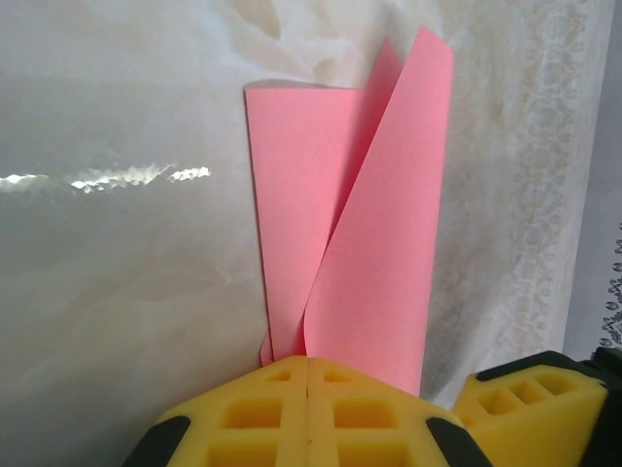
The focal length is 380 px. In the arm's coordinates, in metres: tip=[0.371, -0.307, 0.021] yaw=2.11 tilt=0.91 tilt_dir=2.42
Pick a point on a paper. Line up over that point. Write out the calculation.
Paper: pixel (348, 160)
Spot straight below the gripper: (295, 370)
Gap right in the picture: about 0.020 m
Gap up in the picture: about 0.052 m
Picture right, in the arm's axes = (cos(yaw), sin(yaw)) = (cos(2.11), sin(2.11)) = (-0.513, 0.858)
Picture up, in the arm's axes = (-sin(yaw), cos(yaw)) = (-0.858, -0.513)
Move = gap right * picture right + gap up * picture up = 0.020 * (-0.513, 0.858) + 0.052 * (-0.858, -0.513) = (-0.055, -0.010) m
Goal = tip + move = (0.371, -0.307) + (-0.055, -0.010) = (0.316, -0.317) m
Length of the move = sqrt((-0.055)^2 + (-0.010)^2) = 0.056 m
Lined up to begin with (within 0.02 m)? 0.056 >= 0.02, so no
